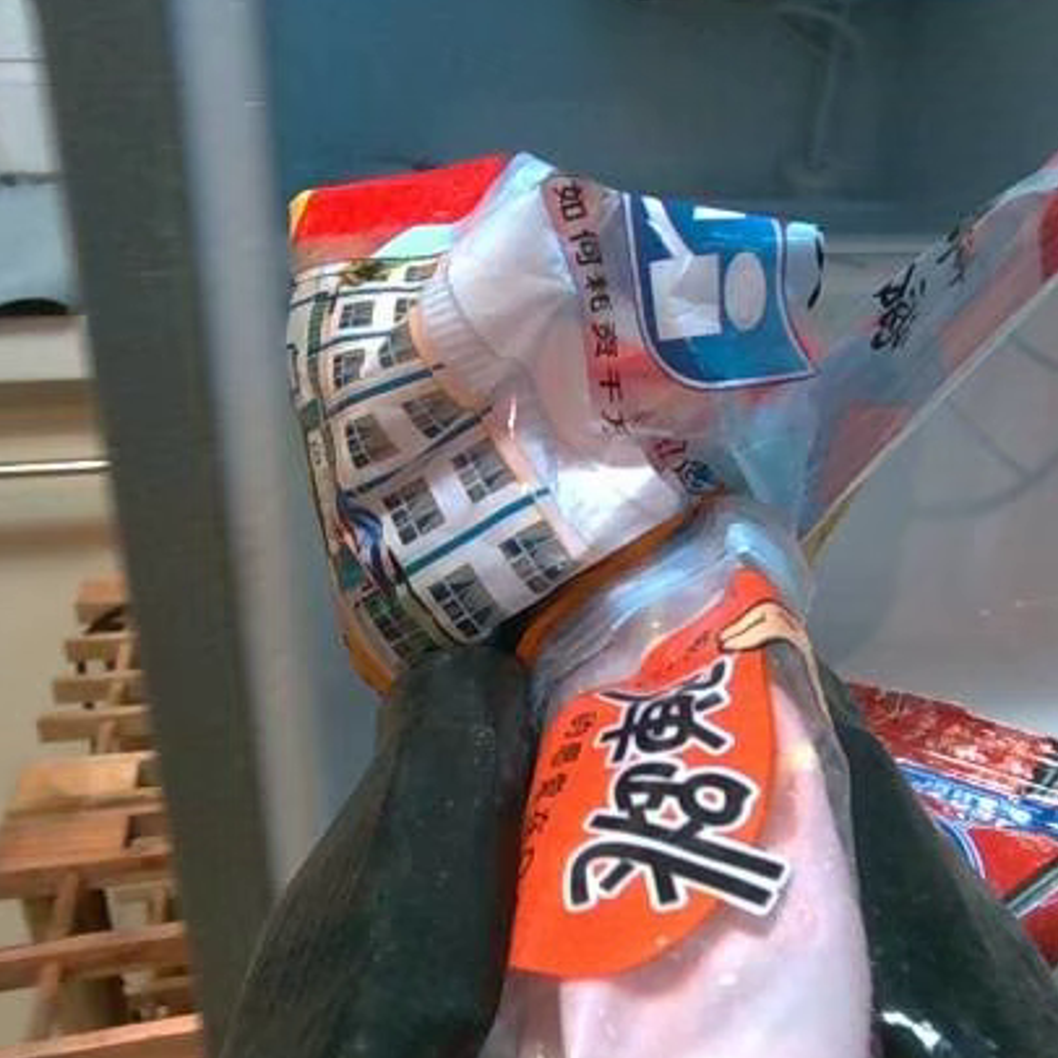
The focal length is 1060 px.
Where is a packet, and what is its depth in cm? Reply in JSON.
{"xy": [543, 358], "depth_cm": 7.9}
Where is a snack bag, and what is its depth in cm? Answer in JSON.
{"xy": [686, 988], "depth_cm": 5.7}
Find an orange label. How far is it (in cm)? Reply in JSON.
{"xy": [652, 793], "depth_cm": 6.3}
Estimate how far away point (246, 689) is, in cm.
22.4
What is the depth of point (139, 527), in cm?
20.3
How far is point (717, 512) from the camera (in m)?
0.08
